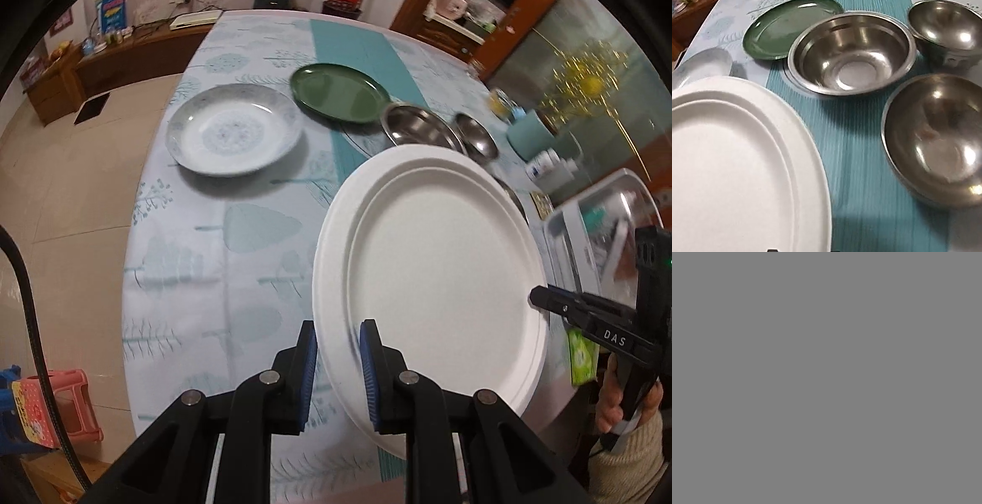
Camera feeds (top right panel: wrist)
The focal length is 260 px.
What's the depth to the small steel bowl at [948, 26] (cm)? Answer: Close to 29.8 cm.
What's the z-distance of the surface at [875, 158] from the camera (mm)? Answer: 263 mm from the camera.
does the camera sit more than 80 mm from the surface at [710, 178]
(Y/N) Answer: Y
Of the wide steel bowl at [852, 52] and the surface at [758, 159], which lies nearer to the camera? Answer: The surface at [758, 159], it seems.
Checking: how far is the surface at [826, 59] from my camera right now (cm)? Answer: Around 34.4 cm.
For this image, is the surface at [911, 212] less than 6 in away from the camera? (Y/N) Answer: N
